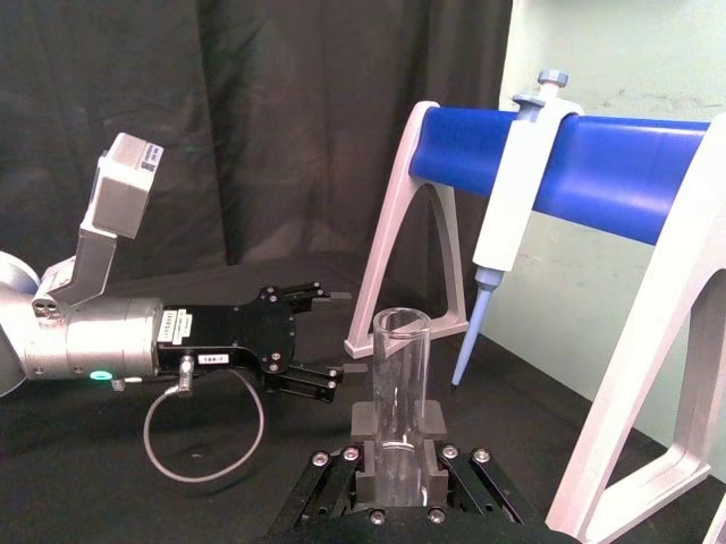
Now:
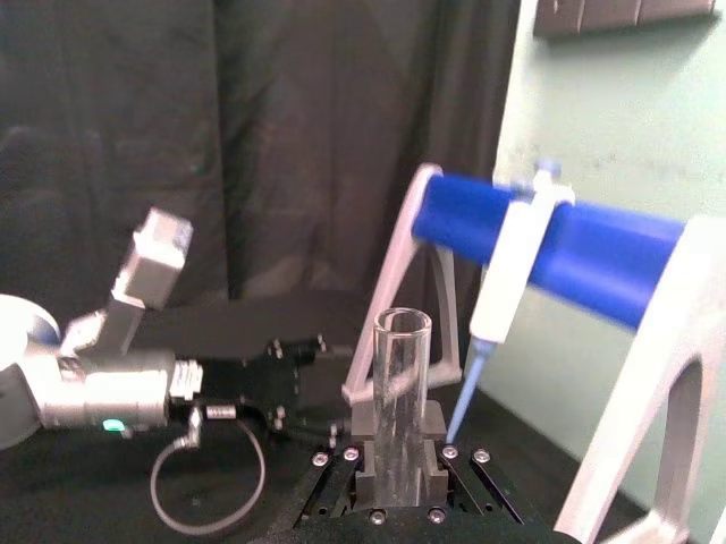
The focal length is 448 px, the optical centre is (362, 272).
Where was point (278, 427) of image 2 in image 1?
[274, 372]
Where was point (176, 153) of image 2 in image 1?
[162, 110]
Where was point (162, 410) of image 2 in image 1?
[150, 357]
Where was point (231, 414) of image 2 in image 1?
[224, 360]
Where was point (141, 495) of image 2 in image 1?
[139, 450]
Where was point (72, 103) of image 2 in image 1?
[46, 58]
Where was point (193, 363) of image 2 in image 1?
[182, 310]
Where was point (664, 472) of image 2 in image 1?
[684, 404]
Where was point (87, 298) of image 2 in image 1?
hidden
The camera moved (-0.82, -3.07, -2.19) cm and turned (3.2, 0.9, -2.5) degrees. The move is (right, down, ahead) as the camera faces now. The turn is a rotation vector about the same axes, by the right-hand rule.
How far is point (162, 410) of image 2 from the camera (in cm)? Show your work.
Match in image 1: (150, 357)
Lens distortion: small
Without the rotation = (150, 357) rotated by (-3.2, -0.9, 2.5) degrees = (135, 374)
Disparity in y = 374 − 410 = -36 px
Pixels from centre = 374 − 272 = 102 px
Depth = (focal length × move down − pixels from centre × move ahead) ÷ disparity = (448 × (-3.07) − 102 × (-2.19)) ÷ (-36) = (-1375.36 − (-223.38)) ÷ (-36) = -1151.98 ÷ (-36) = 32.0 cm
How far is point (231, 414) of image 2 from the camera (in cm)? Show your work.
Match in image 1: (224, 360)
Lens distortion: small
Without the rotation = (224, 360) rotated by (-3.2, -0.9, 2.5) degrees = (210, 380)
Disparity in y = 380 − 414 = -34 px
Pixels from centre = 380 − 272 = 108 px
Depth = (focal length × move down − pixels from centre × move ahead) ÷ disparity = (448 × (-3.07) − 108 × (-2.19)) ÷ (-34) = (-1375.36 − (-236.52)) ÷ (-34) = -1138.84 ÷ (-34) = 33.5 cm
